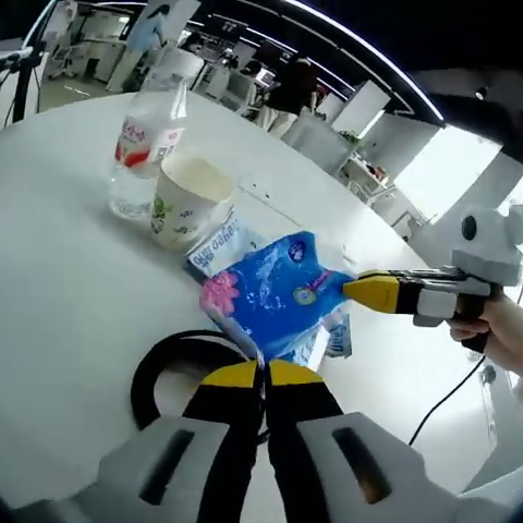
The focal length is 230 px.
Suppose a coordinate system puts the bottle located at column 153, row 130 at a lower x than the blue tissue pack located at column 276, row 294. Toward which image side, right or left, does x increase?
Right
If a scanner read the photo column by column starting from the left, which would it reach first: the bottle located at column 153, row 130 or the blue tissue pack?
The bottle
